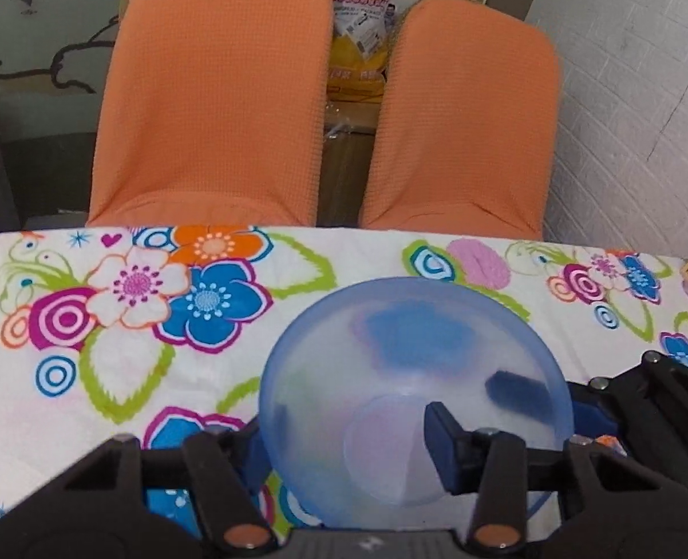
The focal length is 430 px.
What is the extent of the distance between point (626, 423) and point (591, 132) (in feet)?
3.001

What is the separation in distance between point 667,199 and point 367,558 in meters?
0.842

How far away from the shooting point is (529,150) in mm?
756

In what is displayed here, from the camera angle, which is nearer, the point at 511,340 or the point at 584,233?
the point at 511,340

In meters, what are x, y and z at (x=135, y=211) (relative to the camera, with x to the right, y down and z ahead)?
(-0.346, -0.116, 0.642)

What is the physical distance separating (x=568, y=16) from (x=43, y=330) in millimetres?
1190

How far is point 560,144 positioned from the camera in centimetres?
90.8

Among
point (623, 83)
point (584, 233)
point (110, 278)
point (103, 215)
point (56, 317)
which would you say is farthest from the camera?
point (584, 233)

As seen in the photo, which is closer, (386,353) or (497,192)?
(386,353)

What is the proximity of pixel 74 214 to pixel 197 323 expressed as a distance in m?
1.351

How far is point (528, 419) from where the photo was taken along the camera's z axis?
0.118 metres

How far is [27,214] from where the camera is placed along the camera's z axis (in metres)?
1.204

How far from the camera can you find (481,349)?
0.130m

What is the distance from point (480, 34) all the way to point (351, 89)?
40.2 centimetres

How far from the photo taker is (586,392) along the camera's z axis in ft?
0.436

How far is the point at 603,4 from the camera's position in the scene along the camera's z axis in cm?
70.1

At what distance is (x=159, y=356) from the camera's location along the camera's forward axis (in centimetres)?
22.1

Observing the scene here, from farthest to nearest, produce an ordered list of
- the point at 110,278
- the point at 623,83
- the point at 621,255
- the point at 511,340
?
the point at 623,83 > the point at 621,255 > the point at 110,278 > the point at 511,340

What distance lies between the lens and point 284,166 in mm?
651

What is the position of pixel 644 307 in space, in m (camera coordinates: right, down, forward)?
(0.297, 0.023, 0.347)

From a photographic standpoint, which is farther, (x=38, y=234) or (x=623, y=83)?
(x=623, y=83)

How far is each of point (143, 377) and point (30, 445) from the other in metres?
0.079

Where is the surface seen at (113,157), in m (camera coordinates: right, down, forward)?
(-0.375, -0.201, 0.601)
